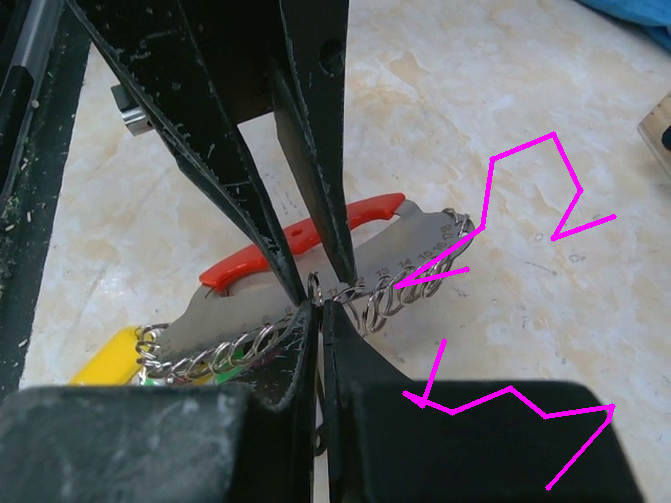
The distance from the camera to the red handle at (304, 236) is 0.213 metres.
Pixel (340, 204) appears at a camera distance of 0.135 metres.
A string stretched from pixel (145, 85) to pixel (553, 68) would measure 0.347 metres.
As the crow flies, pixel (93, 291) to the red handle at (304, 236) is 0.118 metres.
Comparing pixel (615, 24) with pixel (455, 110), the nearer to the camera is pixel (455, 110).
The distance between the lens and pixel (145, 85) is 0.095 metres.
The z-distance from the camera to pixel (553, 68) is 0.334 metres.
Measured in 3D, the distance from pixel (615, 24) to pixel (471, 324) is 0.338 metres.
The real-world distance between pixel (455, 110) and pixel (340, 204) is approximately 0.210 metres.
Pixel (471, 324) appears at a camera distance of 0.225 metres.
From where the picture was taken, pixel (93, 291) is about 0.220 metres away.
